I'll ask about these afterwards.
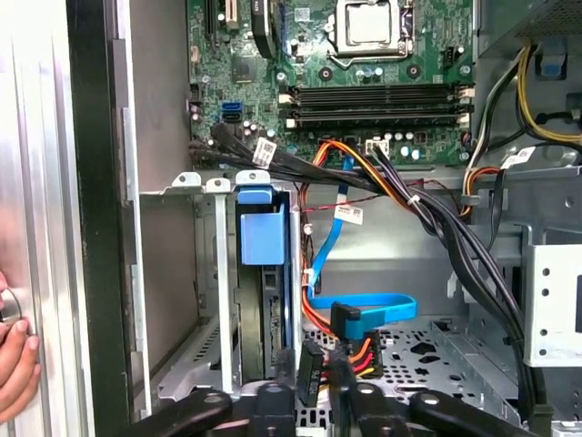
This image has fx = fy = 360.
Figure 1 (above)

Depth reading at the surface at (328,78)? roughly 0.309 metres
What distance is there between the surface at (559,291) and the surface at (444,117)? roughly 0.165 metres
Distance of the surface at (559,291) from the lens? roughly 0.172 metres
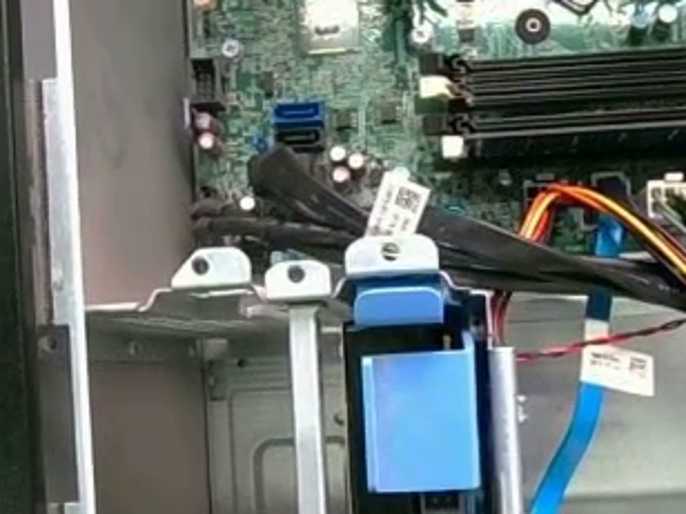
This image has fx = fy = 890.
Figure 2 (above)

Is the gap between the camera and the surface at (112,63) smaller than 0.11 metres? no
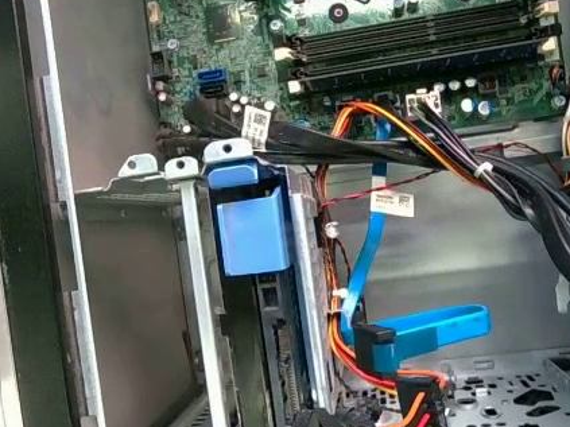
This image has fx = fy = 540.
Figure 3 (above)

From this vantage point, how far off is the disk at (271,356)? roughly 0.192 metres
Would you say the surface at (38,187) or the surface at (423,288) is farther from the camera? the surface at (423,288)
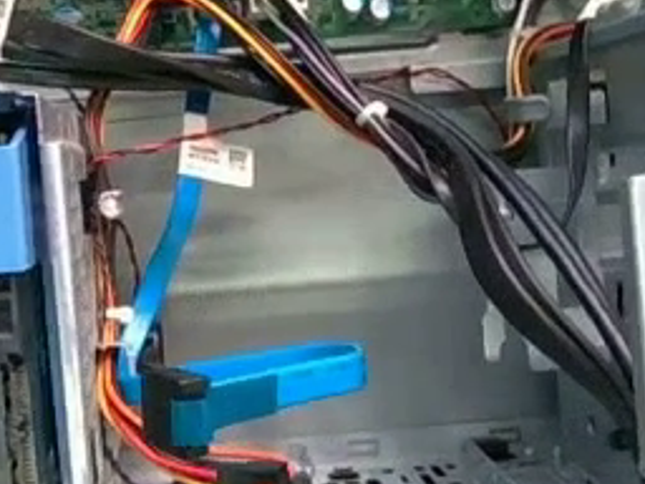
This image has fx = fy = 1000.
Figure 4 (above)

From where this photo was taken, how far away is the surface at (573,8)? roughly 0.361 metres
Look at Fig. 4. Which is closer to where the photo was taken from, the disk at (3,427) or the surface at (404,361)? the disk at (3,427)
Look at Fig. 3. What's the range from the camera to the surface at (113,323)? roughly 0.249 metres
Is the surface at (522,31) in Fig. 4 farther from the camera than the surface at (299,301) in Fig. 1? yes
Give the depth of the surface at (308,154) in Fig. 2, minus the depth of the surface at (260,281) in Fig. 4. -0.077 metres
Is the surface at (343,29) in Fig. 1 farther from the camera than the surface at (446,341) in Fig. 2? yes
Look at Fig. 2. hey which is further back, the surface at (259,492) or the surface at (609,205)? the surface at (259,492)
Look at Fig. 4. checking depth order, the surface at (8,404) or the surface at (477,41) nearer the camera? the surface at (8,404)
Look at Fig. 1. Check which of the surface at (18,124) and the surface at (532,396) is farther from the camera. the surface at (18,124)
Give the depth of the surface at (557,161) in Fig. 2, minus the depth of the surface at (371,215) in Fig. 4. -0.069 metres
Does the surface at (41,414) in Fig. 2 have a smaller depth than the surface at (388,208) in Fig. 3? yes
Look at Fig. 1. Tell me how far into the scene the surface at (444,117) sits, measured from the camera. roughly 0.287 metres
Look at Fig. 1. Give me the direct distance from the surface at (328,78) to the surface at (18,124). roughly 0.302 metres
